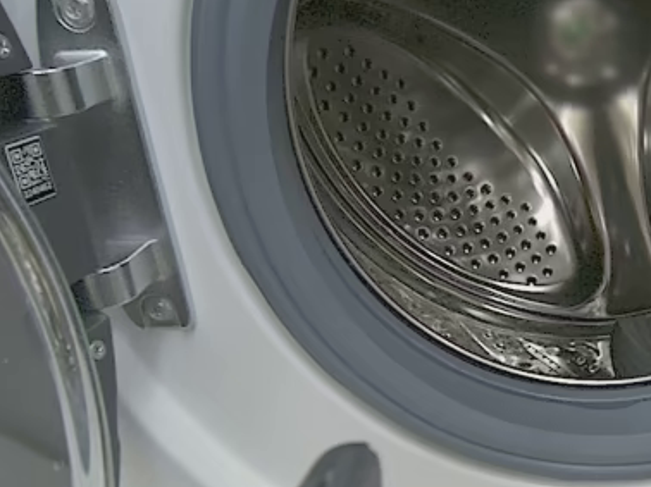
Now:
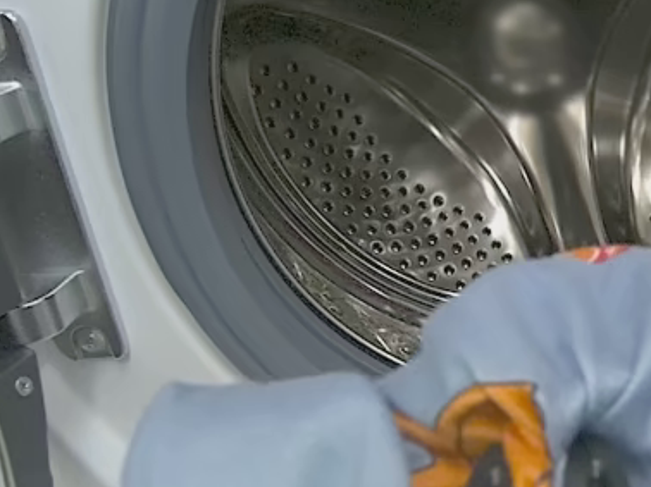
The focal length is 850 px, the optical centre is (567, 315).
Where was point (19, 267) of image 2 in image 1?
[97, 233]
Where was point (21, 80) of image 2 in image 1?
[107, 48]
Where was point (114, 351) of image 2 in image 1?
[181, 321]
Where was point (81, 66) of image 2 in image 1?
[167, 37]
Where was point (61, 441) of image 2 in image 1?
[127, 407]
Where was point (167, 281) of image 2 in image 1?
[236, 254]
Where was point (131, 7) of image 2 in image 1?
out of view
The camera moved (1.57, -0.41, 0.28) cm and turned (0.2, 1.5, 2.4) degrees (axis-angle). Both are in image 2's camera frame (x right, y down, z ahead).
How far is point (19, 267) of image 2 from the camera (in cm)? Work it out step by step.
Same point in image 1: (97, 233)
Lens distortion: too large to triangulate
Depth by eye ≈ 30.1 cm
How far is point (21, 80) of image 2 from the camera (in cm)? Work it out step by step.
Same point in image 1: (107, 48)
Lens distortion: too large to triangulate
Depth by eye ≈ 29.1 cm
